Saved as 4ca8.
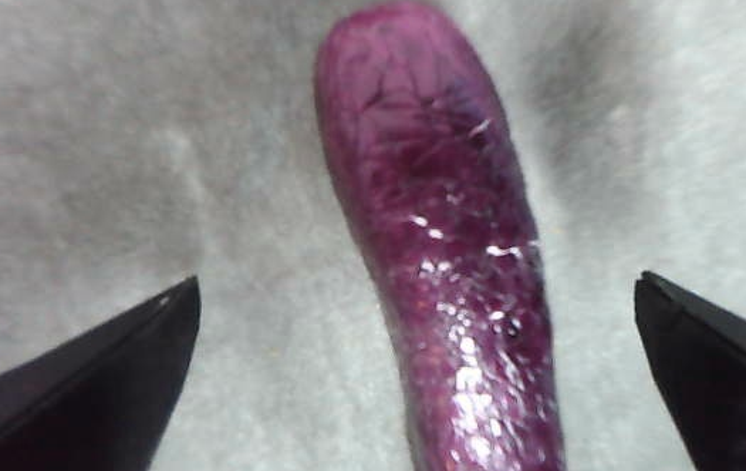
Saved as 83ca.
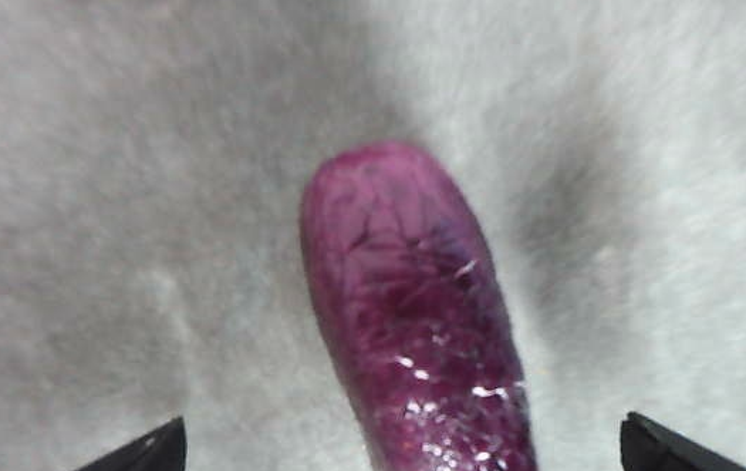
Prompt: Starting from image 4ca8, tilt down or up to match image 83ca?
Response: up

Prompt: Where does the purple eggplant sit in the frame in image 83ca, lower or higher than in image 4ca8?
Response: lower

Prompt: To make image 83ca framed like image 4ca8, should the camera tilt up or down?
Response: down

